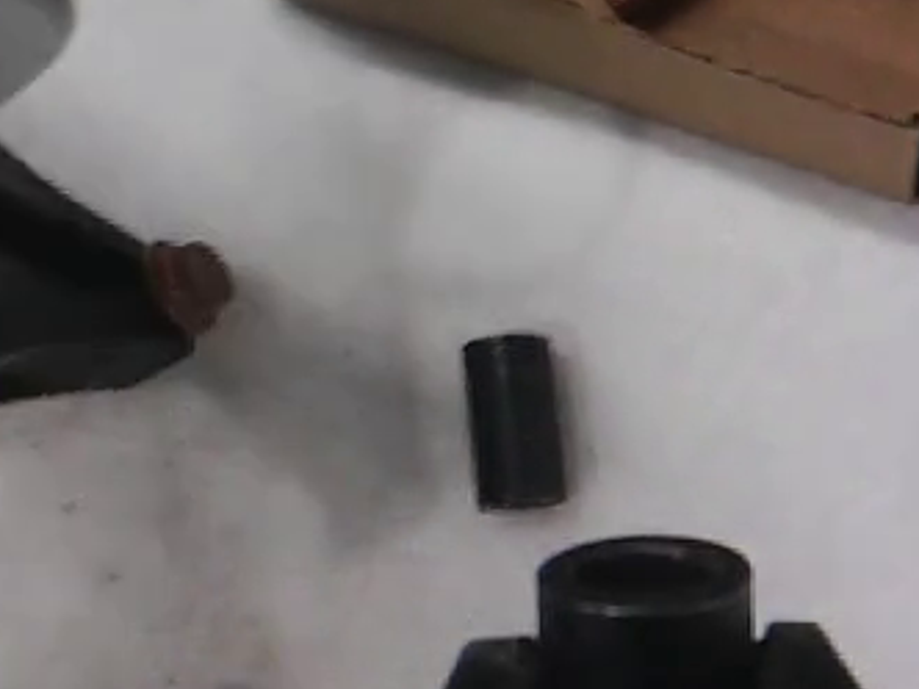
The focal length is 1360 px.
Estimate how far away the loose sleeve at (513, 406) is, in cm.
25.8
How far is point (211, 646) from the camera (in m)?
0.279
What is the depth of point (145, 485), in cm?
28.7
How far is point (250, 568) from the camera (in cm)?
28.0
